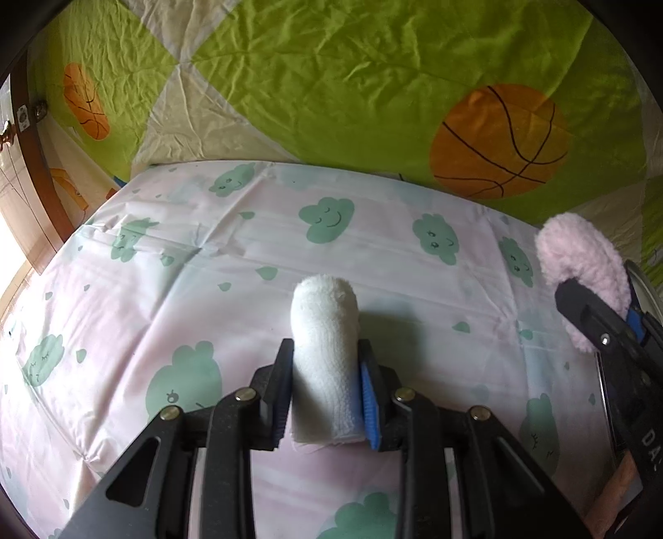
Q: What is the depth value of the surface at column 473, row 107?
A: Roughly 0.146 m from the viewpoint.
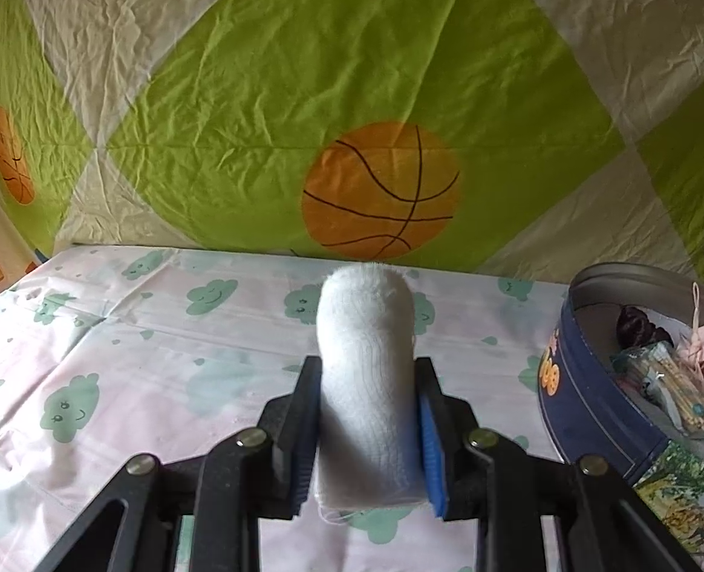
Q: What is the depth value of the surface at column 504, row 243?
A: Roughly 0.369 m from the viewpoint.
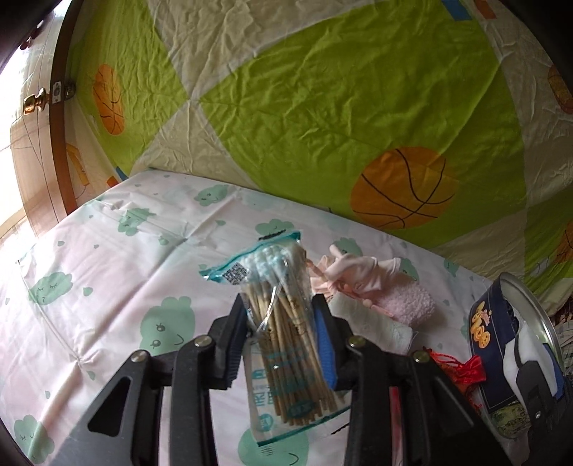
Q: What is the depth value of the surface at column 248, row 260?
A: Roughly 0.115 m from the viewpoint.
